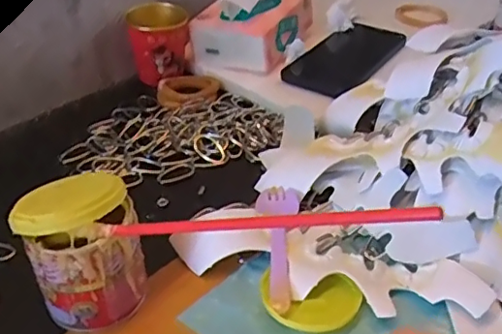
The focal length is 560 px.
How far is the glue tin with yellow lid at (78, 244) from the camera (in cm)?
35.1
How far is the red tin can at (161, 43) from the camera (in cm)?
62.0
